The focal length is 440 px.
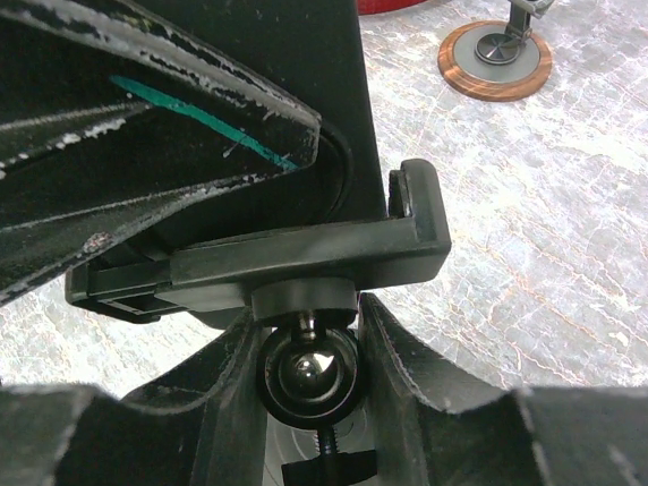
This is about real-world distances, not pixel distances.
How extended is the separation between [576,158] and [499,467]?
0.36 m

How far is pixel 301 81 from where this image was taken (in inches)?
3.31

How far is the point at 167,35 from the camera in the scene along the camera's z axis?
64mm

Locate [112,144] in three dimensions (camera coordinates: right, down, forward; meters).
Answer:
(-0.034, -0.016, 0.071)

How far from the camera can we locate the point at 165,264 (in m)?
0.11

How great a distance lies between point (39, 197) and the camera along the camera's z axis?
73mm

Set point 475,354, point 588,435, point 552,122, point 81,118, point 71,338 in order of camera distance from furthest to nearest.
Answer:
point 552,122 → point 71,338 → point 475,354 → point 81,118 → point 588,435

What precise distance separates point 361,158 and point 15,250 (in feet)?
0.24

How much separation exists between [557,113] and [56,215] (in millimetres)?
372

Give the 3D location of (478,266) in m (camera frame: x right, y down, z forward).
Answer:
(0.104, 0.016, 0.297)

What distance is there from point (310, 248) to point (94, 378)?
0.25 meters

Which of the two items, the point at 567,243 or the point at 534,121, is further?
the point at 534,121

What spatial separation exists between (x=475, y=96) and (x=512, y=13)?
0.07 meters

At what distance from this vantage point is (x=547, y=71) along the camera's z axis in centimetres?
36.2

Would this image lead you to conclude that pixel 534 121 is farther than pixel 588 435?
Yes

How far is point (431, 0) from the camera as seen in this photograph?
42.5 cm

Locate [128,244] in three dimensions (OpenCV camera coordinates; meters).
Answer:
(-0.047, 0.000, 0.107)

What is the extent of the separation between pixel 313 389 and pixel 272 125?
4.9 cm

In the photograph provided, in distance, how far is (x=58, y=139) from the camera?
2.52 inches

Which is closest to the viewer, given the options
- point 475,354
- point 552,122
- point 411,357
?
point 411,357

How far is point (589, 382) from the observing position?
258 millimetres

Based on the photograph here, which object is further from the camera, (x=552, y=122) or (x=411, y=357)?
(x=552, y=122)

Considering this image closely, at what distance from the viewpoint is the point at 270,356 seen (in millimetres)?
93
